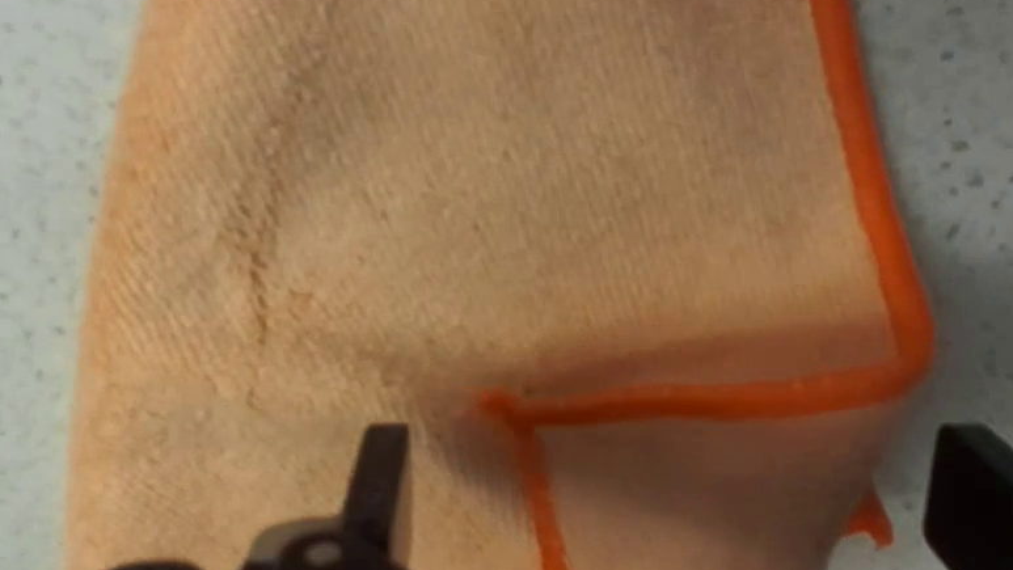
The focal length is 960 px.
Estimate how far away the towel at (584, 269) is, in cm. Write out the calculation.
True size ≈ 15.5 cm
Opposite edges: (91, 269), (914, 269)
Apparent size = 914 - 91 = 823 px
Distance from the camera = focal length · true size / apparent size = 960 · 15.5 / 823 = 18.1 cm
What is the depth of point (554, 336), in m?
0.19
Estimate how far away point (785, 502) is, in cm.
20.8
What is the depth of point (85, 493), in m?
0.20
